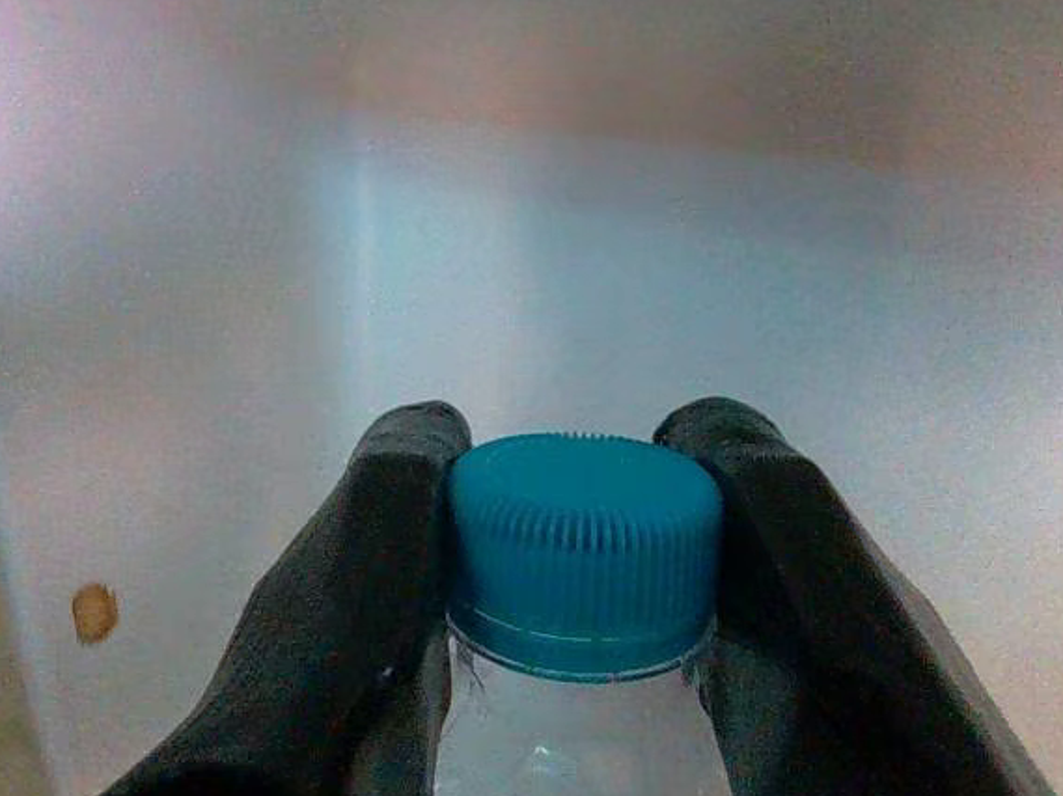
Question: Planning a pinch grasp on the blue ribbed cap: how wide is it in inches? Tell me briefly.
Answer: About 1.0 in across.

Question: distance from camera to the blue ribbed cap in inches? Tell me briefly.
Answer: Close to 2.7 in.

